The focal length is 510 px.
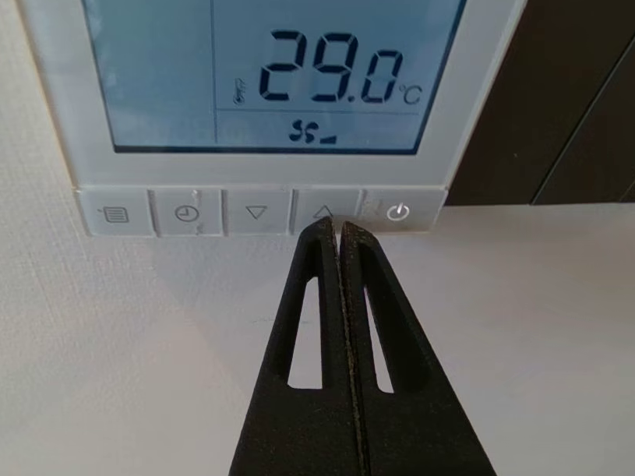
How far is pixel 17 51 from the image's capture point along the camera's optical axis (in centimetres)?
9.8

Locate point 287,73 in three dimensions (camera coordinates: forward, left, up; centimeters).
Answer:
(8.8, 0.5, 2.8)

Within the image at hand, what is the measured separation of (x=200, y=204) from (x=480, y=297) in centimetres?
11.6

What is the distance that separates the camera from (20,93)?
10.4cm

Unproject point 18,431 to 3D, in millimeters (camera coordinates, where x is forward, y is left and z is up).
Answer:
(201, 125, -80)

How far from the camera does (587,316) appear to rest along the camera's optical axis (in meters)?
0.205

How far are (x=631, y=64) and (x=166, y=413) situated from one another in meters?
0.198

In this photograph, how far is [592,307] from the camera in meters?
0.201

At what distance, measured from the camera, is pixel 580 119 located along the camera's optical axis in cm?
11.6

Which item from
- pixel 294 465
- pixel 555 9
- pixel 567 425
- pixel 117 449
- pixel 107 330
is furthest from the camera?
pixel 567 425

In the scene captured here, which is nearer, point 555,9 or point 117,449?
point 555,9

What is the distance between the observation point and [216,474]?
260 mm

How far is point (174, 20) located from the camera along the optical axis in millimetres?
79

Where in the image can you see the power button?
[398, 213]

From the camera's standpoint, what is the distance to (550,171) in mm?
128

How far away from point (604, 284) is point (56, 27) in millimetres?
192

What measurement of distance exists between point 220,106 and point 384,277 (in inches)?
1.88

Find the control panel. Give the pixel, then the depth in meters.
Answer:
(264, 82), 0.089 meters

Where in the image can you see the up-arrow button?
[323, 213]
